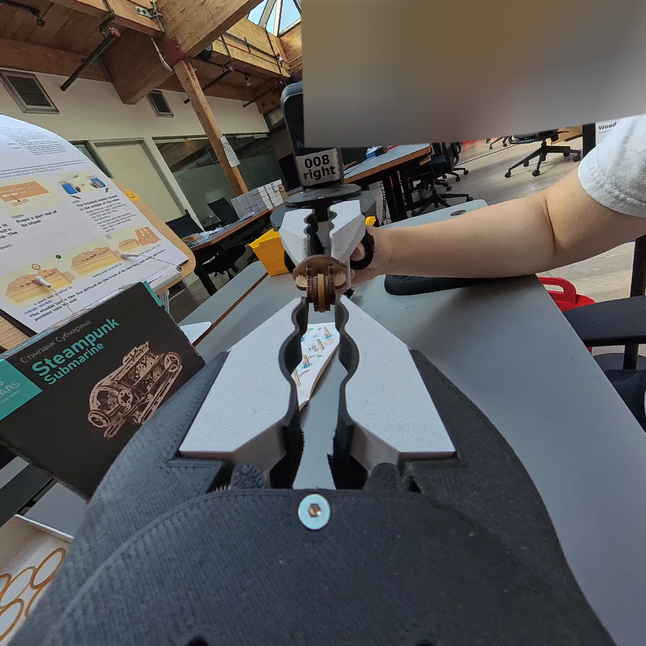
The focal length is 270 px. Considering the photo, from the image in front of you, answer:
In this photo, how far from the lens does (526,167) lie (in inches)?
139.26

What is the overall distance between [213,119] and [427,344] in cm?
542.4

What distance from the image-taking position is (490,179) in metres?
3.629

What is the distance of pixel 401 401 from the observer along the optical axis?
0.250ft

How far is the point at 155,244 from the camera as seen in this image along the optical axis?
54.0 cm

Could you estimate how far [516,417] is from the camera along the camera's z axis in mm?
212

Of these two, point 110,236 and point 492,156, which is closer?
point 110,236

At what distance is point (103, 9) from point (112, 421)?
4893 mm

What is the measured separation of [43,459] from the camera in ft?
0.811

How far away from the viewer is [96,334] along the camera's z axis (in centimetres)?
29.6

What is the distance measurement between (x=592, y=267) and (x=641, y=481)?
6.017 feet

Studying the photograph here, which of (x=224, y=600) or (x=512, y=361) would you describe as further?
(x=512, y=361)

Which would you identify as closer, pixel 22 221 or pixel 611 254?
pixel 22 221

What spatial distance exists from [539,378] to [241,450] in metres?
0.267

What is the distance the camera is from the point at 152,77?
4.066 meters

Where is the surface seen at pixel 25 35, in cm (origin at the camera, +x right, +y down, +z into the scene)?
(-354.0, -341.2, 322.0)

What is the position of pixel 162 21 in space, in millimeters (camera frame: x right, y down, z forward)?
(-2150, -4050, 3635)
